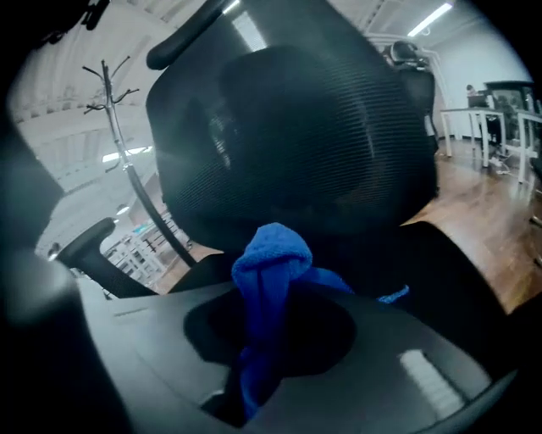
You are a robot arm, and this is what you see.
[request] Along the viewing direction, how far away is the spot at (171, 240)? (Unit: inches) Round it.
[reply] 20 in.
[request] Between the spot at (170, 195) and the spot at (252, 322), what's the distance? (Unit: inches) Round it.
[reply] 10 in.
[request] Measure the straight-line distance from the spot at (168, 233) to the spot at (159, 151). (Unit: inches) Round it.
[reply] 18 in.
[request] what is distance between the spot at (178, 203) and the spot at (171, 240)
(Unit: inches) Round it.
[reply] 16 in.
